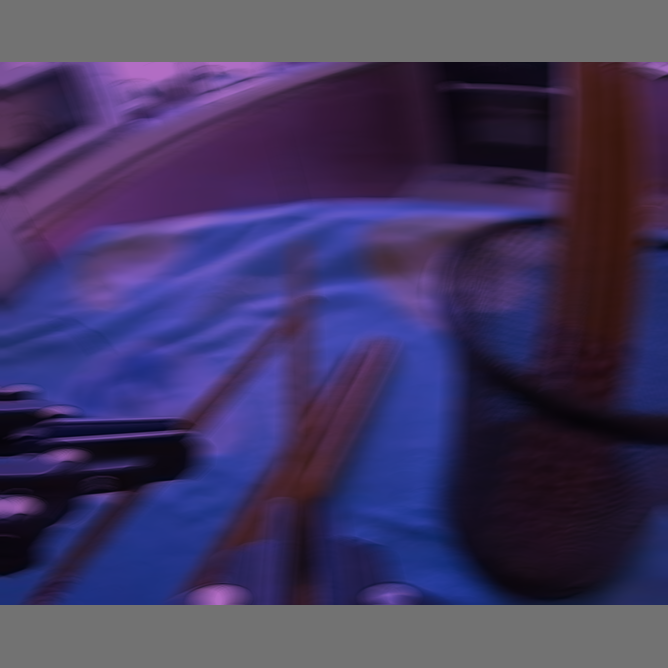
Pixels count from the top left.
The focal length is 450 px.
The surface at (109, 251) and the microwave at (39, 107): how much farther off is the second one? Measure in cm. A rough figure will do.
25 cm
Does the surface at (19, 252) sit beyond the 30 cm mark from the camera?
Yes
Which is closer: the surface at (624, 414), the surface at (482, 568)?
The surface at (624, 414)
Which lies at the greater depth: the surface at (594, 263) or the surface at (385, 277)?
The surface at (385, 277)
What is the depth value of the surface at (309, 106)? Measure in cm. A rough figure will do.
122 cm
